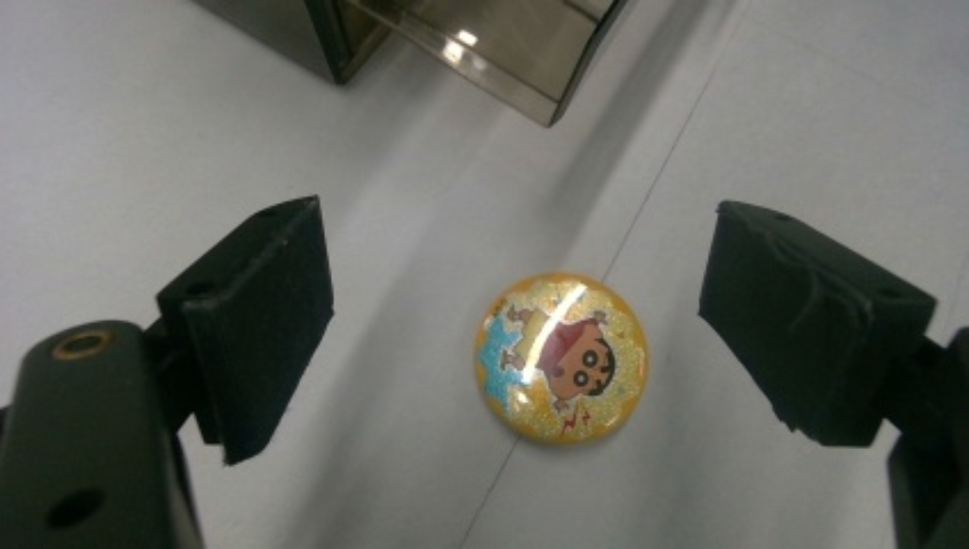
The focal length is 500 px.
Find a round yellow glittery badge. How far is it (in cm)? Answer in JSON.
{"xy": [561, 346], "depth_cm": 12.5}
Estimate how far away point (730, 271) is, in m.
0.094
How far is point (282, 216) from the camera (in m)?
0.092
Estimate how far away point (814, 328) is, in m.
0.074
